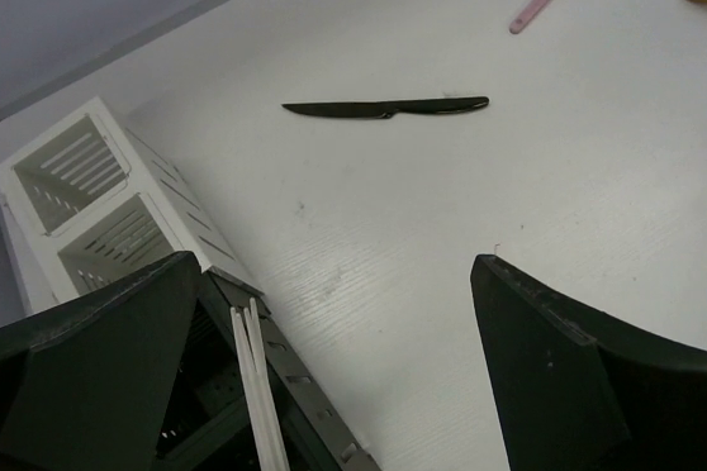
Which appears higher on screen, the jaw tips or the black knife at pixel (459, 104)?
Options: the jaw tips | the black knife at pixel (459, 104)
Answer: the black knife at pixel (459, 104)
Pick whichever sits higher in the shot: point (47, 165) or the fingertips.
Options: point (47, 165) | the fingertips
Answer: point (47, 165)
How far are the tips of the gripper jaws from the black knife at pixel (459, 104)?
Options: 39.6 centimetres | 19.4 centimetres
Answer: 39.6 centimetres
